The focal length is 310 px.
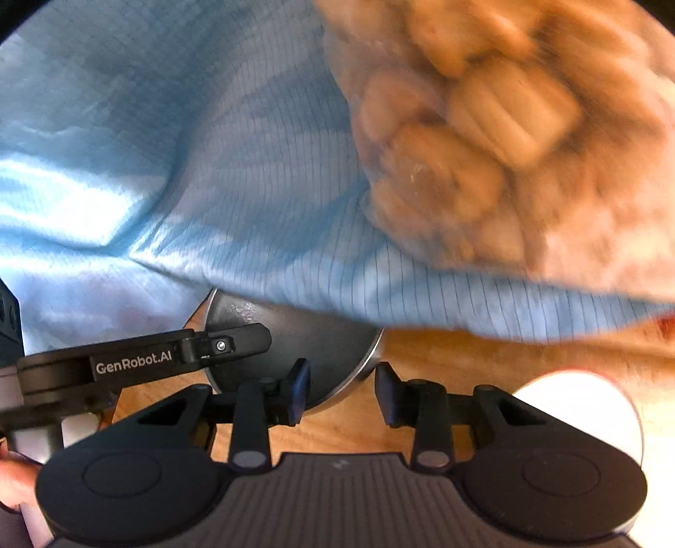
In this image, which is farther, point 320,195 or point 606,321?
point 320,195

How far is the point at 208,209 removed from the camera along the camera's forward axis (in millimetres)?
209

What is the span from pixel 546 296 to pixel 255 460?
10.8 cm

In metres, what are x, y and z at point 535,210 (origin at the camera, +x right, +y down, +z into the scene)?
(0.049, -0.021, 0.066)

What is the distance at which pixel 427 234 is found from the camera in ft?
0.344

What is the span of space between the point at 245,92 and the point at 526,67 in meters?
0.160

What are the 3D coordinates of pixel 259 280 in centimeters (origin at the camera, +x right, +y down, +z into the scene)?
(-4.6, -0.7, 17.0)

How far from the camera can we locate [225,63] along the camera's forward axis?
134mm

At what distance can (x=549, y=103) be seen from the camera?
4.2cm

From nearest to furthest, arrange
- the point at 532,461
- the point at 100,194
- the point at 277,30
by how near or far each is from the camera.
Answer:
the point at 532,461 < the point at 277,30 < the point at 100,194

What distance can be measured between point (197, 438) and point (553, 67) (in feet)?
0.359

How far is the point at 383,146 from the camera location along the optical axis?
0.272 ft

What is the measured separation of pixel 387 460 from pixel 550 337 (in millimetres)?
85

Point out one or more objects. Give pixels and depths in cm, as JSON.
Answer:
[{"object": "white dish", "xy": [582, 409], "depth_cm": 10.8}]

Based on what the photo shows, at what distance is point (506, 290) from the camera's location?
0.348ft

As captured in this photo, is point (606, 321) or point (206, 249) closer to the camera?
point (606, 321)

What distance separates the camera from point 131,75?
109 mm

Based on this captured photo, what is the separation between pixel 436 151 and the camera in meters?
0.070
